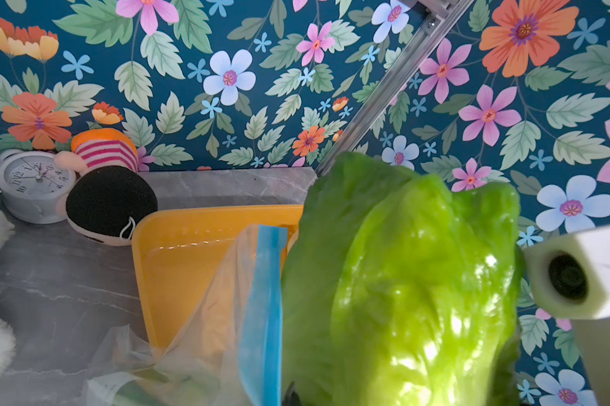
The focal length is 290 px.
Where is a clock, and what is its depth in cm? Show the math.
Position in the image: (27, 185)
Endpoints: (16, 217), (34, 151)
Apparent span = sqrt((34 - 16)^2 + (217 - 151)^2) = 68 px
Physical span: about 8.6 cm
Depth = focal length * physical span / apparent span = 290 * 8.6 / 68 = 36.7 cm
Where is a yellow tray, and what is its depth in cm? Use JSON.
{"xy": [181, 242], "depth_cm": 45.9}
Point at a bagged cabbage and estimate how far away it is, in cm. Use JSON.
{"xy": [402, 271], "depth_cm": 9.1}
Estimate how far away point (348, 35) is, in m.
0.493
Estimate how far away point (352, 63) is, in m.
0.548
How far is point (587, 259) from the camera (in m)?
0.100
